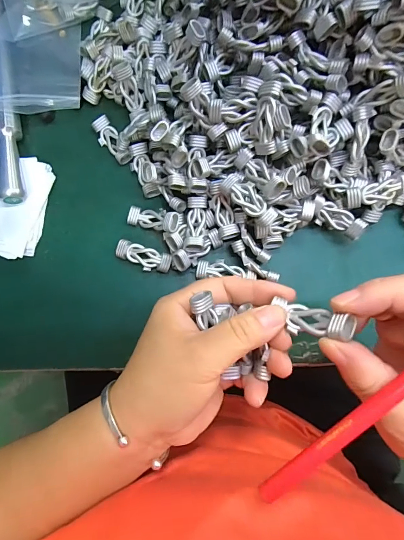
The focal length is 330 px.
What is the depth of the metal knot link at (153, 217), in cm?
26.7
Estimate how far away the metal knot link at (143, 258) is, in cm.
27.0
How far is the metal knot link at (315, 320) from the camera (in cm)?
17.9
